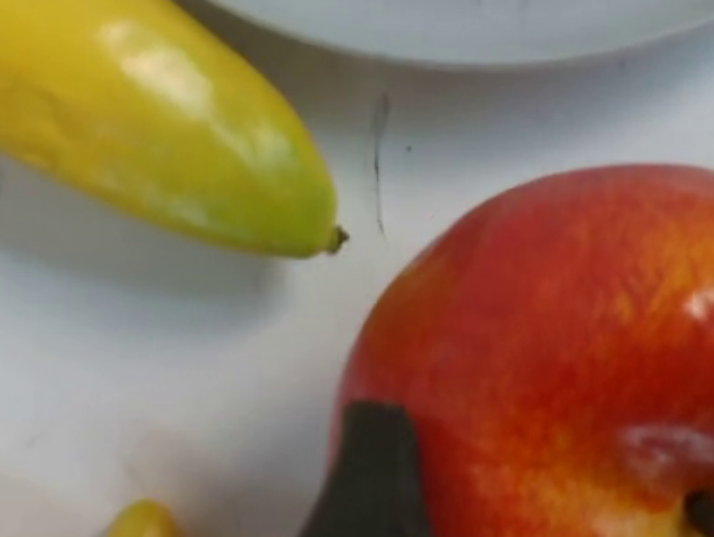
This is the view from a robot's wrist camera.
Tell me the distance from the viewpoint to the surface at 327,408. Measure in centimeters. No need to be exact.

Approximately 20 cm

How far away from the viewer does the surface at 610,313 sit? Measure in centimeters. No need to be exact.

Approximately 11 cm

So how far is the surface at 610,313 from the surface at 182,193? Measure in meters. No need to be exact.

Approximately 0.08 m

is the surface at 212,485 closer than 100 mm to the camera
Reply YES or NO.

NO

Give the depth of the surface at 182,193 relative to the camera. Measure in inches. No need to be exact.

Approximately 6 in

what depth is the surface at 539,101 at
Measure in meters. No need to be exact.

Approximately 0.19 m

